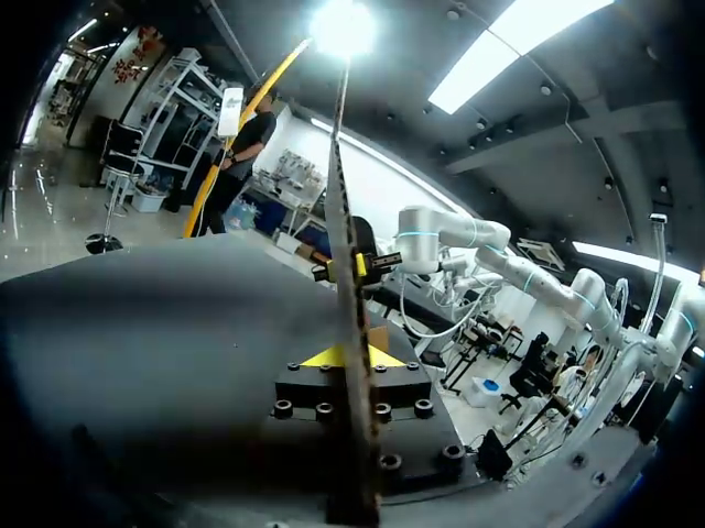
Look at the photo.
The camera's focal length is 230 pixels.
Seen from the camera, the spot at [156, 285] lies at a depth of 25.9 cm.
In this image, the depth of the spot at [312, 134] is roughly 456.2 cm.
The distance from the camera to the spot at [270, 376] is 25.7 cm.
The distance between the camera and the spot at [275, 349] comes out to 31.9 cm.
